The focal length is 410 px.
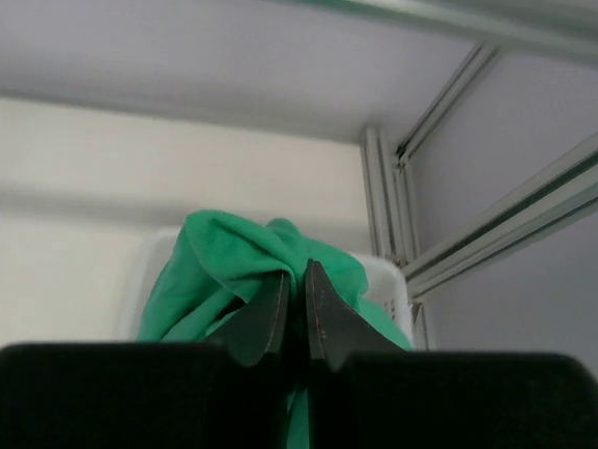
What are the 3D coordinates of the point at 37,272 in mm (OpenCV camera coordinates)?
(-358, 65, 552)

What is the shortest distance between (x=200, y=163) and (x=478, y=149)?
44.1cm

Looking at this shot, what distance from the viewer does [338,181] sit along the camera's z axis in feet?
2.393

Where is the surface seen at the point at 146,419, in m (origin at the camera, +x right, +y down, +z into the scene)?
(-0.012, 0.015, 0.031)

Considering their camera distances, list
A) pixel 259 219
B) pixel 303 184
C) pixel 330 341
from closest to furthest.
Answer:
pixel 330 341 < pixel 259 219 < pixel 303 184

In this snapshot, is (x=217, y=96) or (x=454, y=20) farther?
(x=217, y=96)

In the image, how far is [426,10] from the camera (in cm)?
18.2

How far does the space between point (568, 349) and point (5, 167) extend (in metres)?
0.768

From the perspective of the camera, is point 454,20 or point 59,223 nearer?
point 454,20

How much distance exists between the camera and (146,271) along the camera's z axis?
49.0cm

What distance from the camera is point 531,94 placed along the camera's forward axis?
50.4 centimetres

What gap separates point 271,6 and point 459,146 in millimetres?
354

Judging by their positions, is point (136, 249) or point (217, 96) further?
point (217, 96)

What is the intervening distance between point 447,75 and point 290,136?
0.286 metres

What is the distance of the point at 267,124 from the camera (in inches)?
29.29

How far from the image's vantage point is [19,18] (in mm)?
556

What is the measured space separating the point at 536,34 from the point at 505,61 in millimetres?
426

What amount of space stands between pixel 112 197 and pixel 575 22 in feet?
1.984

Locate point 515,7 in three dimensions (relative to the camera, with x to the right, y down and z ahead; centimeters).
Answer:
(9.8, -9.8, 17.9)

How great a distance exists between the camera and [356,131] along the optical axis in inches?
30.42

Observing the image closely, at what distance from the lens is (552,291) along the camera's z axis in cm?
42.1

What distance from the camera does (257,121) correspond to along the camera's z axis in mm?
740

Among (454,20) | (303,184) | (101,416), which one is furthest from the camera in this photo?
(303,184)
